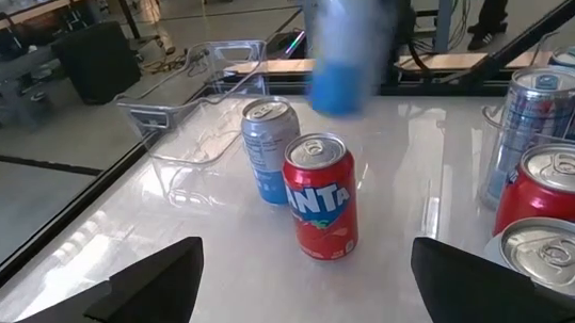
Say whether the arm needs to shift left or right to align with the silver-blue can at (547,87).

Right.

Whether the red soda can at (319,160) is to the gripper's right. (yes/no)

Yes.

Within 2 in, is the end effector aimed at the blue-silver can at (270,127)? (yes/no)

Yes.

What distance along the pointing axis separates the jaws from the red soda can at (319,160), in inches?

7.4 in.

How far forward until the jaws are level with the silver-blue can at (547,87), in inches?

7.8 in.

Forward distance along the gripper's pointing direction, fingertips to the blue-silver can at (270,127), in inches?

10.9 in.

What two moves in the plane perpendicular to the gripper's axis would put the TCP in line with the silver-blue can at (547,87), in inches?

Right 8.2 in, up 1.6 in.

